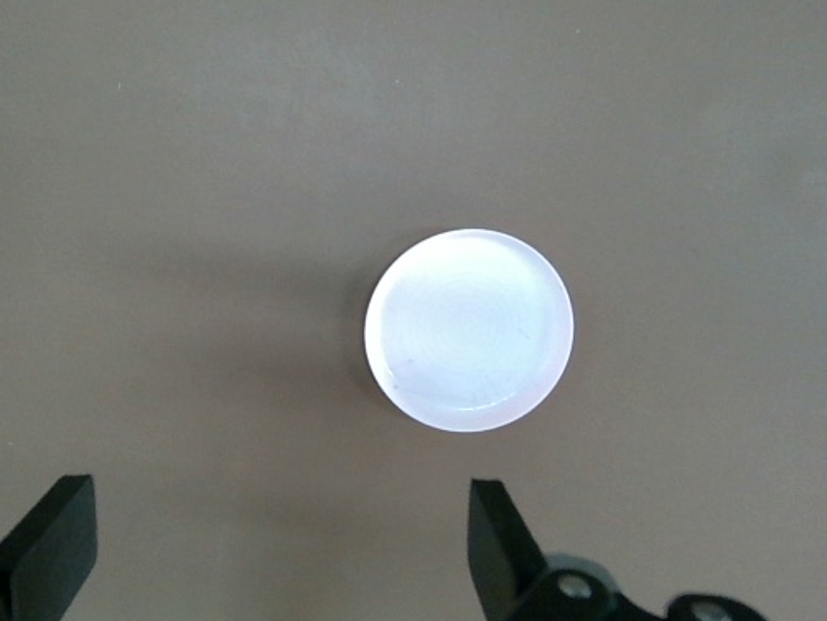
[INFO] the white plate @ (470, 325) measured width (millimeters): 184
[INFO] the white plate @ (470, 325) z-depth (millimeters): 577
